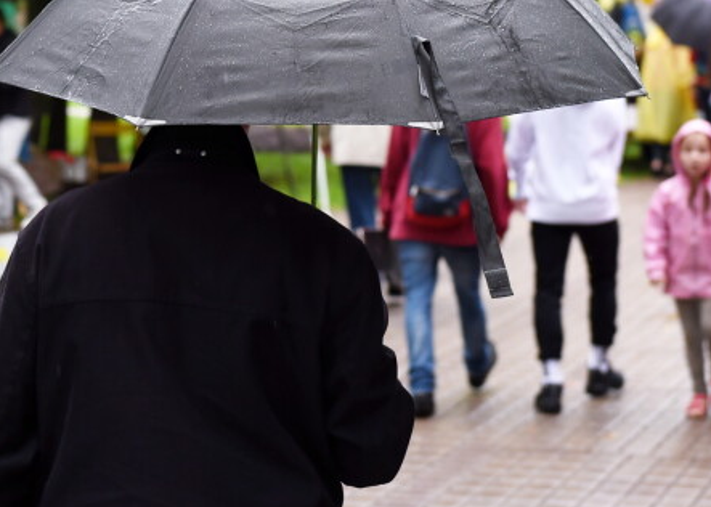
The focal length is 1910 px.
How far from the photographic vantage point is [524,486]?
771 centimetres

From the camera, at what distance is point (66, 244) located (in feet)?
10.2

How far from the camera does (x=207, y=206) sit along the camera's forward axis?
3.14 m

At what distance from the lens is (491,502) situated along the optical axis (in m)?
7.46

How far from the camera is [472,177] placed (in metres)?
2.96

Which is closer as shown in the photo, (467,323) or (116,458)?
(116,458)

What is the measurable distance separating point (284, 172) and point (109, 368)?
1765 cm

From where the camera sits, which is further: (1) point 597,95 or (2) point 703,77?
(2) point 703,77

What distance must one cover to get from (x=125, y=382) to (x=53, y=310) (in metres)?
0.17

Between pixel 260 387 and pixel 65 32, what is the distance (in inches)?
28.6

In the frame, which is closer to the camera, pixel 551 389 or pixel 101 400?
pixel 101 400

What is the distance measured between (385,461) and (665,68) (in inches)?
713

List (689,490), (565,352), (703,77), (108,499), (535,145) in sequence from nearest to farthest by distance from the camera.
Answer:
(108,499)
(689,490)
(535,145)
(565,352)
(703,77)

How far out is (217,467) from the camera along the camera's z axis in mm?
3055

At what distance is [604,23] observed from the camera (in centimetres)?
371

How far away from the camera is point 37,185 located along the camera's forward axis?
1778 cm

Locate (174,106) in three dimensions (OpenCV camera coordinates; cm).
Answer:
(-29, -24, 307)

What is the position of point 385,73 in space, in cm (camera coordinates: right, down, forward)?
(5, -30, 312)

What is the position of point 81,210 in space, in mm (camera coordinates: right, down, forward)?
(-453, -70, 3150)

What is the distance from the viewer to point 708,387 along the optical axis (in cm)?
962

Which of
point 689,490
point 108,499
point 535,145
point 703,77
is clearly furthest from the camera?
point 703,77

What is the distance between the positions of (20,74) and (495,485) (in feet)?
15.6

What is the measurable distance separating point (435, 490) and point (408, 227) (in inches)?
68.2
